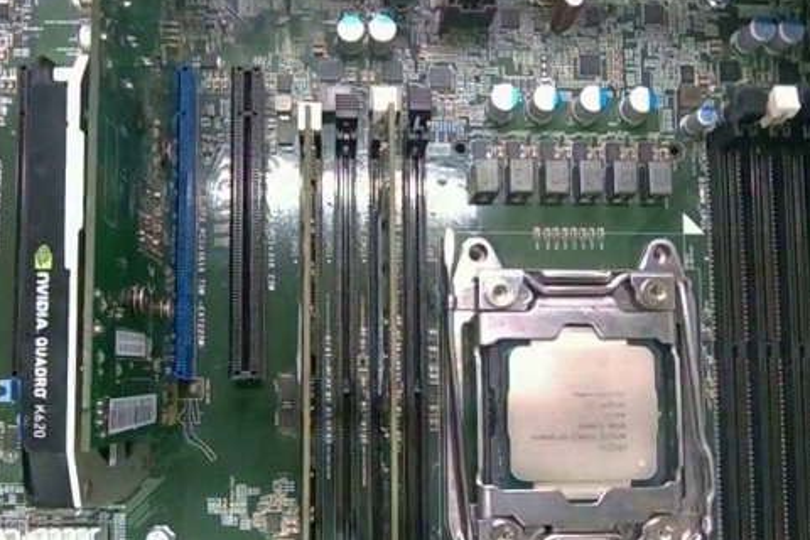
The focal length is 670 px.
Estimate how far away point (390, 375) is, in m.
0.20
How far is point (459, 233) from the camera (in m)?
0.20
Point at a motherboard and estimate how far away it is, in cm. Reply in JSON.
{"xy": [213, 27], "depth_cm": 20.1}
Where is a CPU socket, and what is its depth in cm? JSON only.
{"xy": [583, 415], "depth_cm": 19.0}
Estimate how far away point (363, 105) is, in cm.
20.0
